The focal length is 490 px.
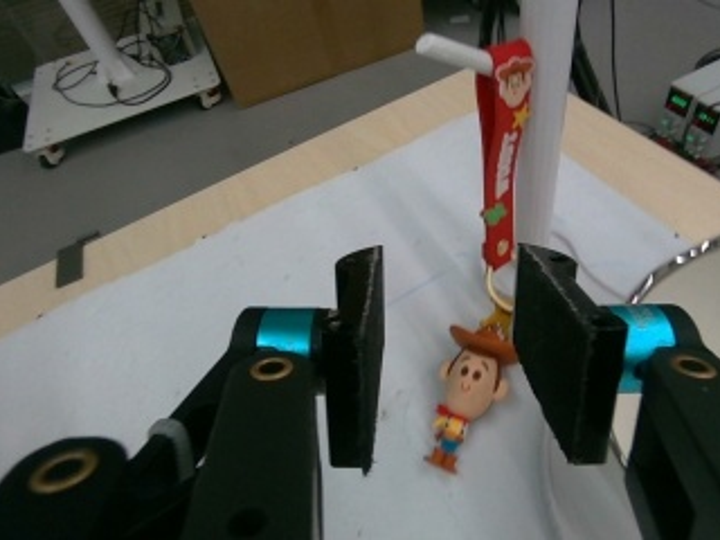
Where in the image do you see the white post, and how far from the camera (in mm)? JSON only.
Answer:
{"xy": [541, 124], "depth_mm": 203}

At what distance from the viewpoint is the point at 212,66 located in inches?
72.45

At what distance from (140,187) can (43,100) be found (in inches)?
28.07

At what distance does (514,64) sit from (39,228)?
171.5cm

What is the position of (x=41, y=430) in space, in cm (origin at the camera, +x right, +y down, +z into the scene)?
(-18.5, 9.4, 30.1)

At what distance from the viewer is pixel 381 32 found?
1747 mm

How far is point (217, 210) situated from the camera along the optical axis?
425 mm

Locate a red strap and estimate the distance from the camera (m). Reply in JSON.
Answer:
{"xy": [502, 158], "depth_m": 0.209}

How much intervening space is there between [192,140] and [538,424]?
1680mm

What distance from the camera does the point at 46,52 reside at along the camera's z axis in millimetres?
2176

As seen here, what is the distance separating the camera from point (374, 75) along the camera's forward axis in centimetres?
174.4

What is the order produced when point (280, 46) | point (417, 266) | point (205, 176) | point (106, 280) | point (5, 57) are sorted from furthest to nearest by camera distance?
1. point (5, 57)
2. point (280, 46)
3. point (205, 176)
4. point (106, 280)
5. point (417, 266)

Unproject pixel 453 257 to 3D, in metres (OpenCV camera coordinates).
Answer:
(0.061, -0.008, 0.316)

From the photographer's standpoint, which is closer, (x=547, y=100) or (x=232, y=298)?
(x=547, y=100)

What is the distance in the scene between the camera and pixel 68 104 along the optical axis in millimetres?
1863

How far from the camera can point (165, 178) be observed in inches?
62.50

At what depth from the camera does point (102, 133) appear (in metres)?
1.849

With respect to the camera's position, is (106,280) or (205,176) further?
(205,176)

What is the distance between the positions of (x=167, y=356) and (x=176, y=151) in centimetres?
150.5
